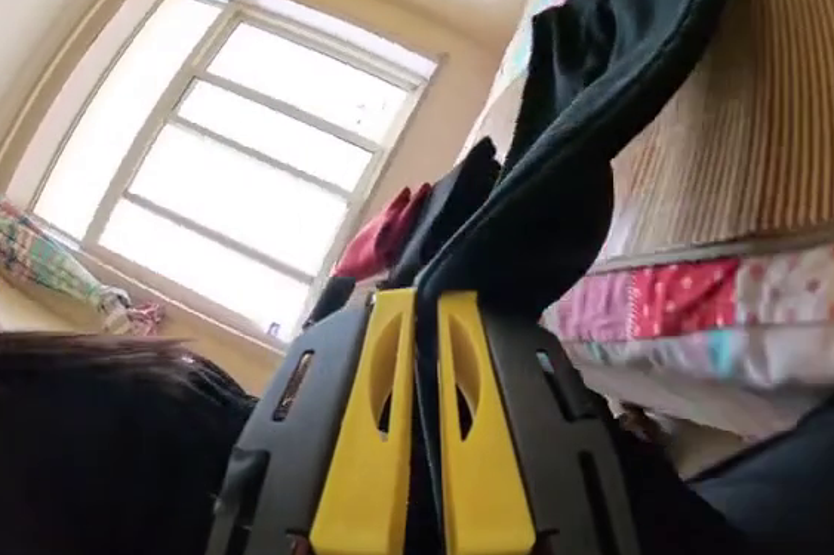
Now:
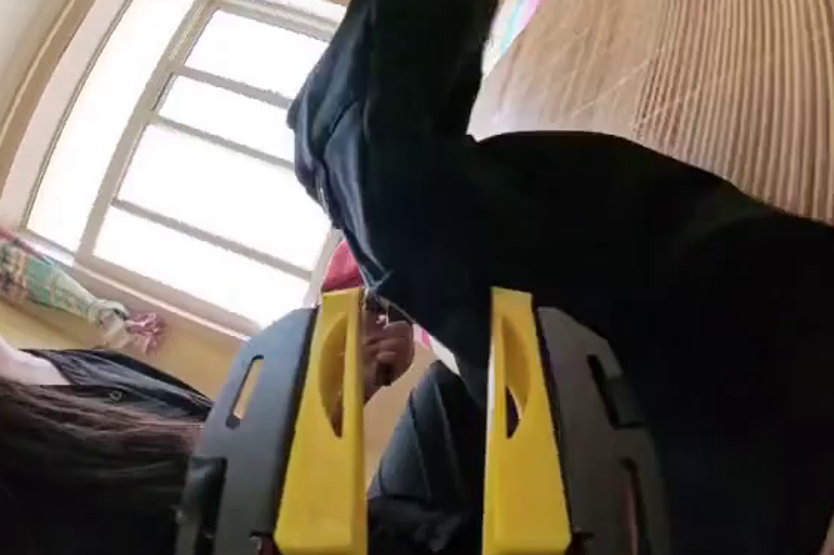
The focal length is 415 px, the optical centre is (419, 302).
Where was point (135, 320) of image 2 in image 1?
[137, 308]
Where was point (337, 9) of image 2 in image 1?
[356, 32]
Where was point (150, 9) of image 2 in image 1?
[177, 14]
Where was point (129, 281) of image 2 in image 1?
[134, 273]
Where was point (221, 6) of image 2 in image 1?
[246, 19]
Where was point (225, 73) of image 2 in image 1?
[245, 82]
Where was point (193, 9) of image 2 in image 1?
[219, 19]
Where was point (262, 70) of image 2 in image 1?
[280, 82]
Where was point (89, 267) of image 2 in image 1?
[95, 255]
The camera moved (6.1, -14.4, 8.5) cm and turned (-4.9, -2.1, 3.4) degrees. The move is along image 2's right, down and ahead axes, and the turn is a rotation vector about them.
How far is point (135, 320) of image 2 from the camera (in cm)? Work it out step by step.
Match in image 1: (137, 308)
Lens distortion: too large to triangulate
Depth by eye: about 195.4 cm
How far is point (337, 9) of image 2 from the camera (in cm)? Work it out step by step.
Match in image 1: (356, 32)
Lens distortion: too large to triangulate
Depth by eye: about 204.7 cm
